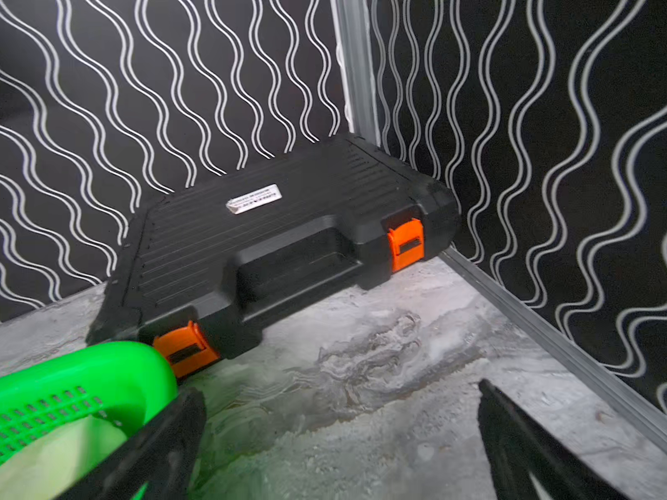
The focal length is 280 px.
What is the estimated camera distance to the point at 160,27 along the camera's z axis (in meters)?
0.39

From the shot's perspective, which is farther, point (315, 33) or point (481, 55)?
point (315, 33)

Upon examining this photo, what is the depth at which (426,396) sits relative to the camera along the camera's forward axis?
0.22 metres

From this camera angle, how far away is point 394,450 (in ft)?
0.66

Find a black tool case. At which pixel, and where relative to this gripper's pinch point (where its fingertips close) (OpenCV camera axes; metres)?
(279, 234), offset (-0.062, -0.065, 0.204)

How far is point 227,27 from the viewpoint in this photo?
1.309 feet

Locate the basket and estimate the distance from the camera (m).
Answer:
(85, 367), 0.194 m

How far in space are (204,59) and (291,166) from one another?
186 millimetres

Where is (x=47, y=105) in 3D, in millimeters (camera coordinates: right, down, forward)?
(-384, -182, 387)

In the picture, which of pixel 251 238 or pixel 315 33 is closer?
pixel 251 238

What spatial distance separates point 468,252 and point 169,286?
1.130ft

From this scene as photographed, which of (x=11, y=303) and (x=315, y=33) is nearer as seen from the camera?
(x=315, y=33)

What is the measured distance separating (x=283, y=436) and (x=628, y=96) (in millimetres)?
311

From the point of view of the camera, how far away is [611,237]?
19.0 centimetres

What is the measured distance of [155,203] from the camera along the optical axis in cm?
43.0

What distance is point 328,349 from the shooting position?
275 millimetres

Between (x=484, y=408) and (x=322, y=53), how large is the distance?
488mm

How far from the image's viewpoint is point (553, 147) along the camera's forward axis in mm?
204

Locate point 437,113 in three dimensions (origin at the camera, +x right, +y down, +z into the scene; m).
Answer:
(0.119, -0.147, 0.315)
